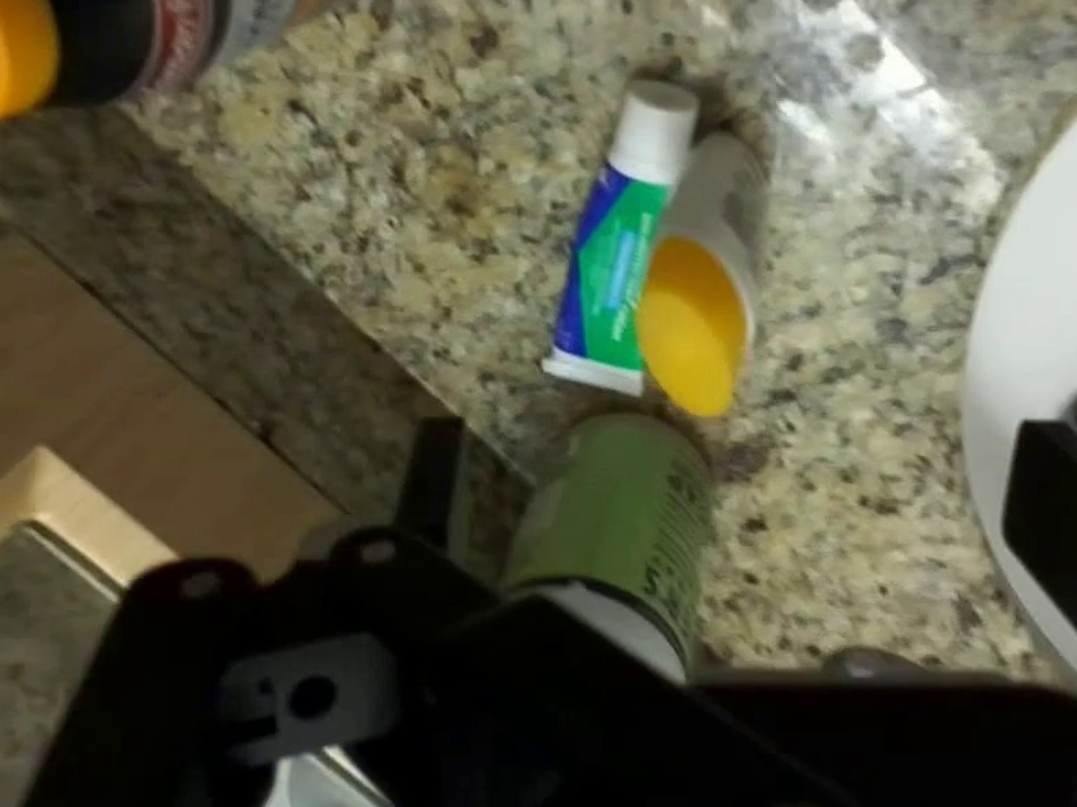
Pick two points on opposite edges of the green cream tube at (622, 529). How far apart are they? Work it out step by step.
Real size ≈ 6.1 cm
Endpoints: (539, 491), (699, 565)
Apparent size = √((699 - 539)² + (565 - 491)²) = 176 px
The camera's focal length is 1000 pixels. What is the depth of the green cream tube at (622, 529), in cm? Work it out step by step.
Distance from the camera = focal length × real size / apparent size = 1000 × 6.1 / 176 = 34.7 cm
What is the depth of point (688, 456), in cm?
37.3
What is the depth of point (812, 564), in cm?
40.4
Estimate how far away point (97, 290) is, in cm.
32.6
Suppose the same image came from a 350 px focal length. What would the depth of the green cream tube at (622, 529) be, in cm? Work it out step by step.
Distance from the camera = focal length × real size / apparent size = 350 × 6.1 / 176 = 12.1 cm
